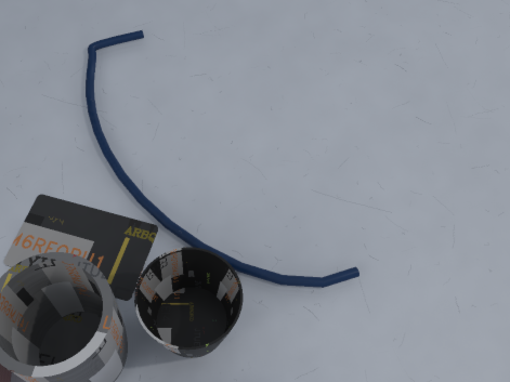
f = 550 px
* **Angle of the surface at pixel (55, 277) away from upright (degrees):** 1°
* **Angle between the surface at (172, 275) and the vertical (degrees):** 10°
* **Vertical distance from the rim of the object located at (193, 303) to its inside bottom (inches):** 1.5 inches
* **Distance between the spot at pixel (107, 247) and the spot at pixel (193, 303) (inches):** 2.7 inches
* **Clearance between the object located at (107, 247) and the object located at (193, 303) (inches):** 0.8 inches
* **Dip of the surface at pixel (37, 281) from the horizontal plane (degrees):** 89°
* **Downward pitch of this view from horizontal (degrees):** 58°
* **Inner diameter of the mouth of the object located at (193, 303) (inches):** 2.1 inches
